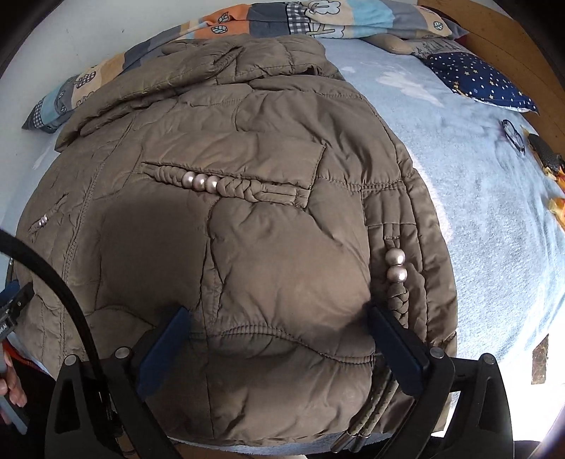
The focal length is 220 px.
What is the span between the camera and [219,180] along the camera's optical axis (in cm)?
12.6

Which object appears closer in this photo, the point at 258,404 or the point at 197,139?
the point at 258,404

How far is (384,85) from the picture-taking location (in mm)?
249

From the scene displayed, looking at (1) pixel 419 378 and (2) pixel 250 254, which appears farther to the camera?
(2) pixel 250 254

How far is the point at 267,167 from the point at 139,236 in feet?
0.296

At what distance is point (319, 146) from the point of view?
12.7cm

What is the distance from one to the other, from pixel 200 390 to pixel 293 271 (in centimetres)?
7.8

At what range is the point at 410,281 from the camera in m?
0.089

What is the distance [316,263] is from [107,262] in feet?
0.438

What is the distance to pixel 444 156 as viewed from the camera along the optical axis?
0.549 feet

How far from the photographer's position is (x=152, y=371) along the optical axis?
6.1 cm

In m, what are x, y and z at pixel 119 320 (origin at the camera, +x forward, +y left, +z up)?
(0.099, 0.095, -0.046)

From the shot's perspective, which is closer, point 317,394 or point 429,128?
point 317,394

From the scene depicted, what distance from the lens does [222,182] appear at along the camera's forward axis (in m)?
0.123

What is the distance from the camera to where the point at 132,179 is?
0.458ft

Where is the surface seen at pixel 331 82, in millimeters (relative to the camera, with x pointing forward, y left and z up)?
(170, -53, 162)

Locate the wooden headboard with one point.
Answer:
(505, 39)

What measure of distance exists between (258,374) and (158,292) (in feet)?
0.224

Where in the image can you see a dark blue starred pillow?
(480,81)
